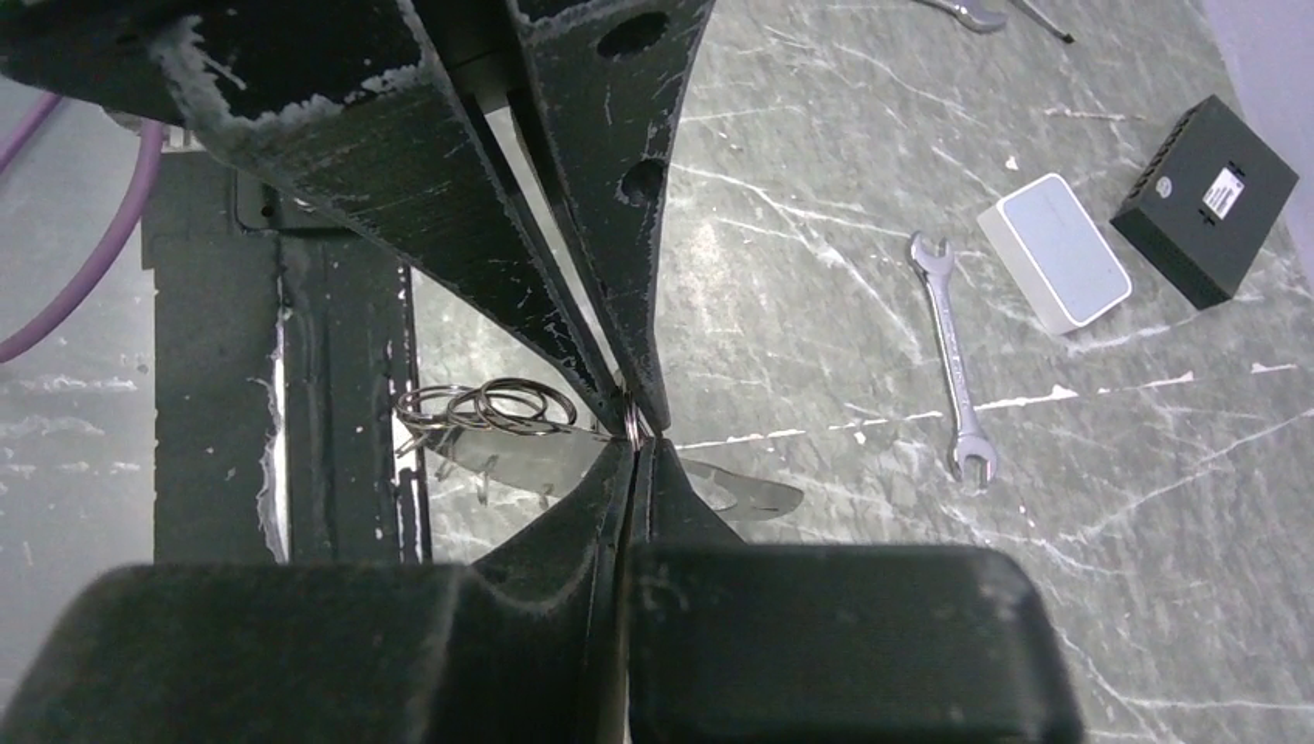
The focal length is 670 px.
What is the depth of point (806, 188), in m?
0.453
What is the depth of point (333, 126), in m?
0.061
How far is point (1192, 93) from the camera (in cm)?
57.9
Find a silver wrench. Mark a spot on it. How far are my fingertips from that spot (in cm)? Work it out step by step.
Where the fingertips would meet: at (643, 453), depth ≈ 14.9 cm
Silver wrench: at (973, 448), depth ≈ 43.0 cm
Forward = object depth − fingertip depth = 43.0 − 14.9 = 28.1 cm
Right of the fingertips ≈ 20.1 cm
Down from the fingertips ≈ 3.2 cm
Distance = √(forward² + right² + down²) = √(28.1² + 20.1² + 3.2²) = 34.7 cm
